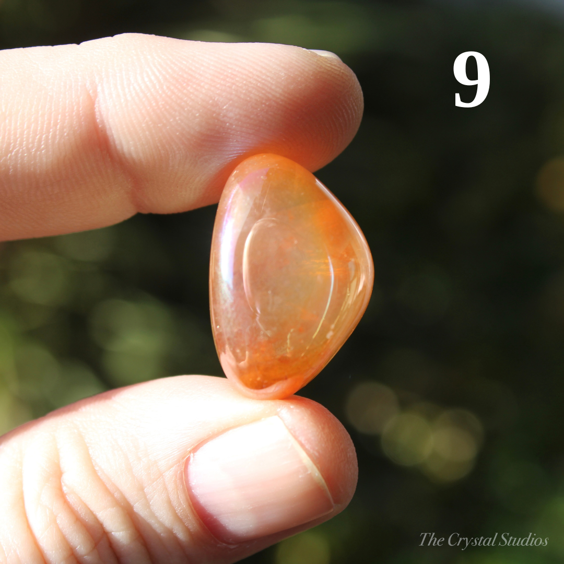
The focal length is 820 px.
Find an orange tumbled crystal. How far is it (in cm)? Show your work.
Pixel: (282, 276)
Opposite edges: (279, 398), (284, 157)
Span in the image = √((284 - 279)² + (398 - 157)²) = 241 px
Actual span ≈ 2.5 cm
Distance from the camera = focal length · actual span / span in the image = 820 · 2.5 / 241 = 8.5 cm
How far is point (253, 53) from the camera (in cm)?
9.2
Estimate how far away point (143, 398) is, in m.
0.089
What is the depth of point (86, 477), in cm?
8.4
